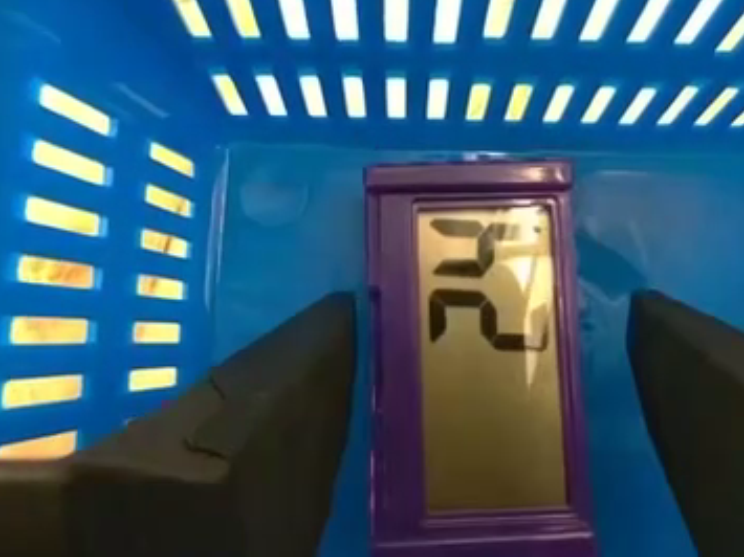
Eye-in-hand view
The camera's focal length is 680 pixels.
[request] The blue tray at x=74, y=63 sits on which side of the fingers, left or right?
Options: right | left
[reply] left
